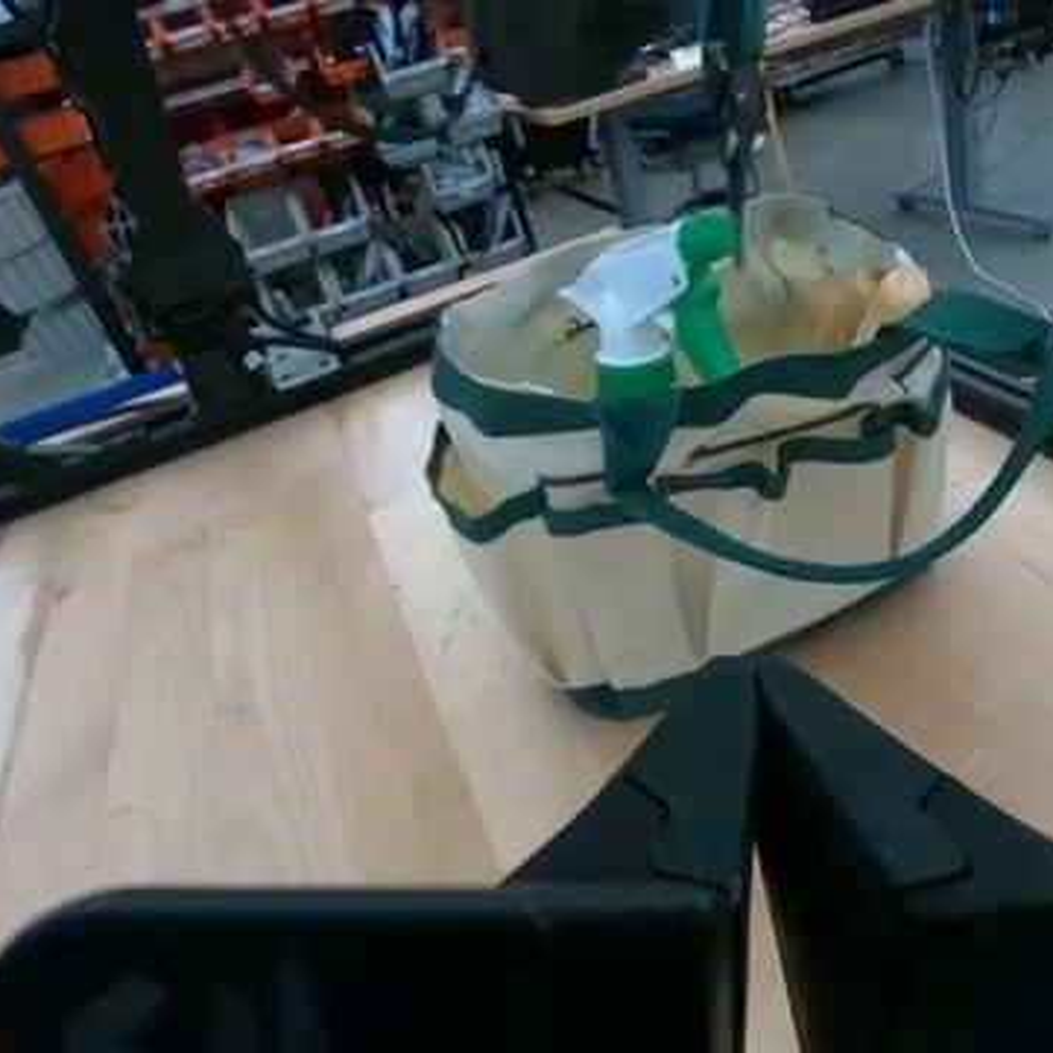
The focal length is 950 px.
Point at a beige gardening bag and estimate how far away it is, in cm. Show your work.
Position in the image: (642, 589)
Edges: (465, 553), (958, 296)
Size in pixels = sqrt((958 - 465)**2 + (553 - 296)**2) = 556 px
True size ~ 17.7 cm
Depth = focal length * true size / size in pixels = 950 * 17.7 / 556 = 30.2 cm
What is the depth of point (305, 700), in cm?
42.5
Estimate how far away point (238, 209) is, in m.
2.12
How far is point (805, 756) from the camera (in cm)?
7.8
